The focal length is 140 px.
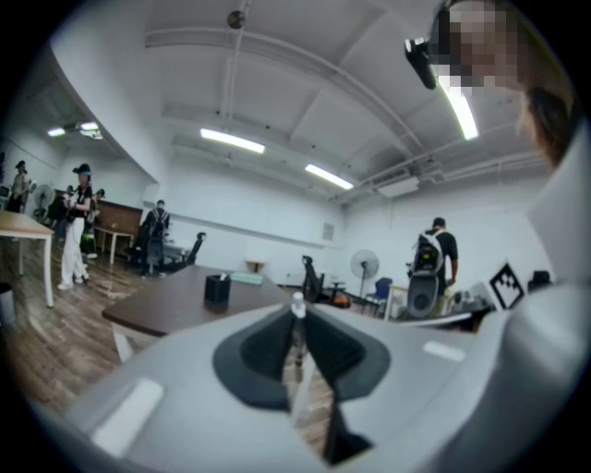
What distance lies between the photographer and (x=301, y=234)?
13.288ft

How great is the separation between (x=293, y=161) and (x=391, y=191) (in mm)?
2479

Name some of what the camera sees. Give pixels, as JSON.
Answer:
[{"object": "marker", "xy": [297, 303]}]

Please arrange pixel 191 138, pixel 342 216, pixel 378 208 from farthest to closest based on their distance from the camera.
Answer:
pixel 342 216
pixel 378 208
pixel 191 138

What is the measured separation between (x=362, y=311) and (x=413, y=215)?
7.932 ft

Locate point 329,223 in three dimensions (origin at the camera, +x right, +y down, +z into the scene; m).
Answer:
(1.055, -0.418, 4.446)

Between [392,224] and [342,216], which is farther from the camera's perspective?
[342,216]

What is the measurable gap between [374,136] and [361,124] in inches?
15.10

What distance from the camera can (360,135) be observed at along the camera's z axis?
2202mm

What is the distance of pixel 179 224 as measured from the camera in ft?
9.322

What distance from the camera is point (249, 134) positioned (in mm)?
2270

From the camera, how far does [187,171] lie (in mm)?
2856

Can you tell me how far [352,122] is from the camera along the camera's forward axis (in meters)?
1.973

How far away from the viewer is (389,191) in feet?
9.332

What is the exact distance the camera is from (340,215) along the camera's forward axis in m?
4.647

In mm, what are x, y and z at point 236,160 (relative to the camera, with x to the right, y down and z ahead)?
(-1434, -1816, 2951)

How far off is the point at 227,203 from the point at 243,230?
0.798 metres

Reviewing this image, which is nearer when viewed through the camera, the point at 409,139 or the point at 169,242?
the point at 409,139
